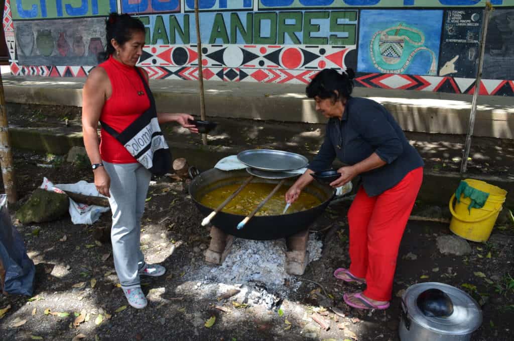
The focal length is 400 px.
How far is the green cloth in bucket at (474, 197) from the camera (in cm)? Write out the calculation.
Opposite edges: (456, 189), (484, 205)
Real span ≈ 29.6 cm
Span in pixels = √((484 − 456)² + (205 − 189)²) = 32 px
Distance = focal length × real span ÷ span in pixels = 400 × 29.6 ÷ 32 = 370.0 cm
